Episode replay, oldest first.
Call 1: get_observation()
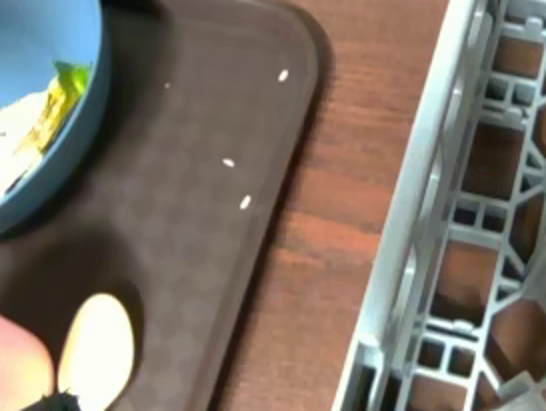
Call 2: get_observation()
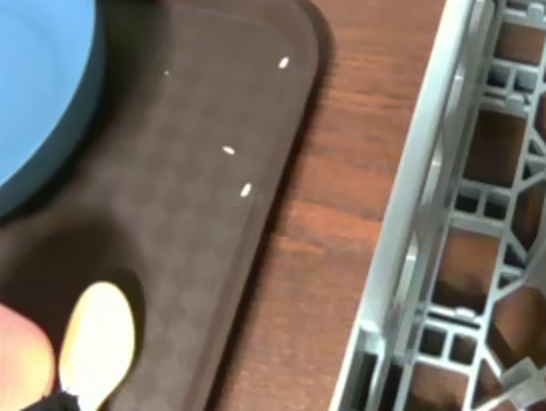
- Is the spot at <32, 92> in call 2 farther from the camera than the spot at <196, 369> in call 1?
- Yep
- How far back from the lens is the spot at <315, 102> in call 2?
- ~34.5 centimeters
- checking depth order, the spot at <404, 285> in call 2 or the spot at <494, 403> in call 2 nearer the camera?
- The spot at <404, 285> in call 2
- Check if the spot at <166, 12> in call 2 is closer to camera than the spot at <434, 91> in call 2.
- Nope
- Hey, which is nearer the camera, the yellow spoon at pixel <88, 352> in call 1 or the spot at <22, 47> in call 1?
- The yellow spoon at pixel <88, 352> in call 1
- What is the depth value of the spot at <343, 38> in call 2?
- ~35.6 centimeters
